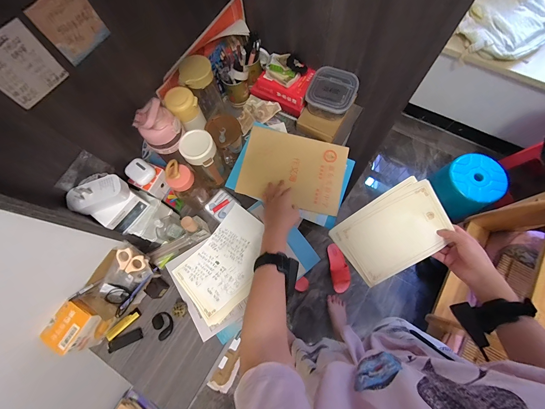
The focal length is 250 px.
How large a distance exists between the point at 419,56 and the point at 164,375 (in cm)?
83.5

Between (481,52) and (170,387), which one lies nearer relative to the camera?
(170,387)

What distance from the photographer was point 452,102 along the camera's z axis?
4.379 feet

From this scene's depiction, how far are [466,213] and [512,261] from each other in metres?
0.37

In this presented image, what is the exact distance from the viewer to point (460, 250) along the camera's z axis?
47.5 centimetres

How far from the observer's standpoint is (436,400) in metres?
0.24

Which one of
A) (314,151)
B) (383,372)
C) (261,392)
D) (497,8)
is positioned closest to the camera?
(261,392)

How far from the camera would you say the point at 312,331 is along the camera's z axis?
47.80 inches

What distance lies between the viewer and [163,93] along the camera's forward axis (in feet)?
1.69

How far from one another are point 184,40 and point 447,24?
480mm

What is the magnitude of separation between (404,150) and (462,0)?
116.1cm

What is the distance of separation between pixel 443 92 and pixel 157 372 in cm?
166.4

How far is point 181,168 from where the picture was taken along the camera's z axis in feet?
1.69

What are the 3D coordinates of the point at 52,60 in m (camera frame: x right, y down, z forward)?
(-0.297, -0.194, 0.340)

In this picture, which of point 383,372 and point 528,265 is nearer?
point 383,372

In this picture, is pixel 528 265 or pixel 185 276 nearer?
pixel 185 276

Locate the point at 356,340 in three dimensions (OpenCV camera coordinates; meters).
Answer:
(0.174, 0.283, 0.523)

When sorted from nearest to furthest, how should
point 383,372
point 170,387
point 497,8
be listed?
point 383,372, point 170,387, point 497,8

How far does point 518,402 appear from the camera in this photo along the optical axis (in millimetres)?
221

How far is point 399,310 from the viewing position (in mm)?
1212

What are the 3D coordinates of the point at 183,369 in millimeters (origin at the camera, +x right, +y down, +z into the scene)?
(-187, 347, 529)

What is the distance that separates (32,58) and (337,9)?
0.52 meters

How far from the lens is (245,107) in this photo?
0.69m
